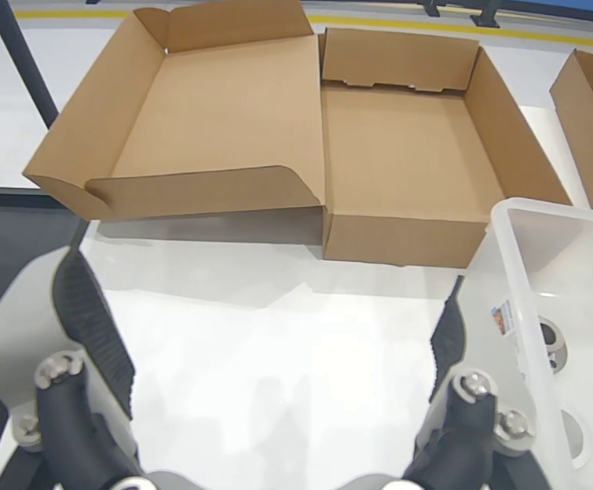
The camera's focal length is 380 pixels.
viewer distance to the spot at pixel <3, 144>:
113.4 centimetres.
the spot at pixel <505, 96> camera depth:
45.4 centimetres.
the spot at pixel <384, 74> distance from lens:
52.2 centimetres.
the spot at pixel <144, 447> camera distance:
24.4 centimetres.
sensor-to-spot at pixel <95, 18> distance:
172.8 centimetres.
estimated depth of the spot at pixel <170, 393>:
26.9 centimetres.
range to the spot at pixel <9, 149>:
112.0 centimetres.
